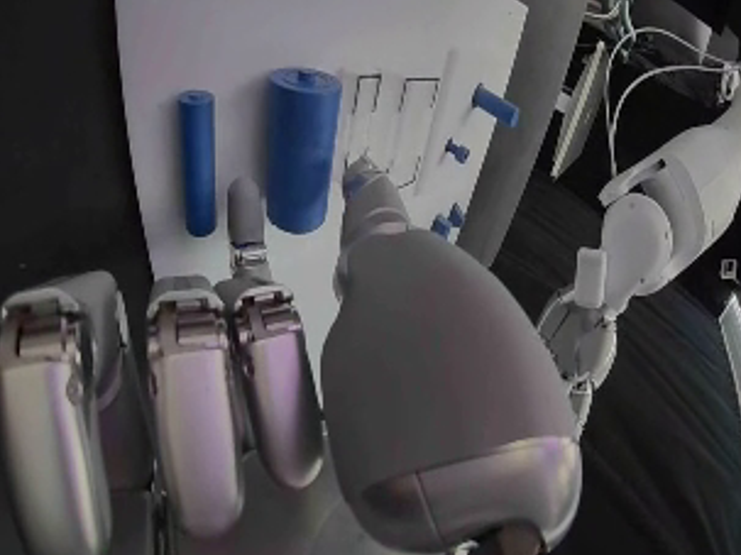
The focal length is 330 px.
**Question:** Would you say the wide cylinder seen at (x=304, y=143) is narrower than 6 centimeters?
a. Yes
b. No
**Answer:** a. Yes

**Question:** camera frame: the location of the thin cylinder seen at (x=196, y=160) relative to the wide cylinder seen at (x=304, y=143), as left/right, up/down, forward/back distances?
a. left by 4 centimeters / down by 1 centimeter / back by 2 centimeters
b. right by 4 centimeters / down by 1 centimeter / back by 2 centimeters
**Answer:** a. left by 4 centimeters / down by 1 centimeter / back by 2 centimeters

